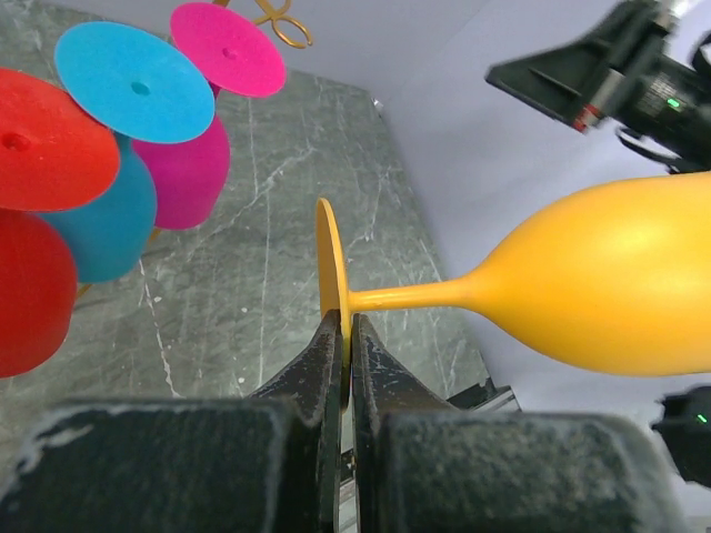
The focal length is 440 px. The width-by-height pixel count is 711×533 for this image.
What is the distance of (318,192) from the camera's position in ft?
2.55

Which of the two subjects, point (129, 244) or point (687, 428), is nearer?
point (129, 244)

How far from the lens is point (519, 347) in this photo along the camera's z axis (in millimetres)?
869

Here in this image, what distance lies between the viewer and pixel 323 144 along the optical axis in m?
0.84

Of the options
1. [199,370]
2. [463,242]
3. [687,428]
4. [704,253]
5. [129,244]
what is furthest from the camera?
[463,242]

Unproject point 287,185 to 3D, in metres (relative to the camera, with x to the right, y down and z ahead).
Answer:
(-0.113, -0.140, 0.733)

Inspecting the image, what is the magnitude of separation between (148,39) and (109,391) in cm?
36.2

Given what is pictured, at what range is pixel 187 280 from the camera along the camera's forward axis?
1.816 feet

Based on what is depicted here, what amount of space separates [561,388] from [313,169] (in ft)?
2.03

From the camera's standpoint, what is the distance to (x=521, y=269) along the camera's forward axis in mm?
154

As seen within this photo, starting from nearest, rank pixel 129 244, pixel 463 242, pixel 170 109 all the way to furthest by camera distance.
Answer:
pixel 170 109
pixel 129 244
pixel 463 242

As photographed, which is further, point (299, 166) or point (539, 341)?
point (299, 166)

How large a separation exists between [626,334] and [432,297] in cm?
6.5

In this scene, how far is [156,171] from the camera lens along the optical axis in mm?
324

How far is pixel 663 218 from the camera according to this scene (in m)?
0.14

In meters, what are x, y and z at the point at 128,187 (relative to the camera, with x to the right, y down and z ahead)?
(-0.142, -0.052, 0.271)

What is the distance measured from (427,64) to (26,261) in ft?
3.08

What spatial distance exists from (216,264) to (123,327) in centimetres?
14.5

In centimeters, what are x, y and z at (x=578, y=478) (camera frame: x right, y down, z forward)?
(1.8, 1.7, 3.5)

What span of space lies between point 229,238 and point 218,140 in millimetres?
297

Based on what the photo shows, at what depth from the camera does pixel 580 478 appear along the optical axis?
3.5cm

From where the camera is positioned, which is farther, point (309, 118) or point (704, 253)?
point (309, 118)

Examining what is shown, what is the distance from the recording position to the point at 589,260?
0.14 meters
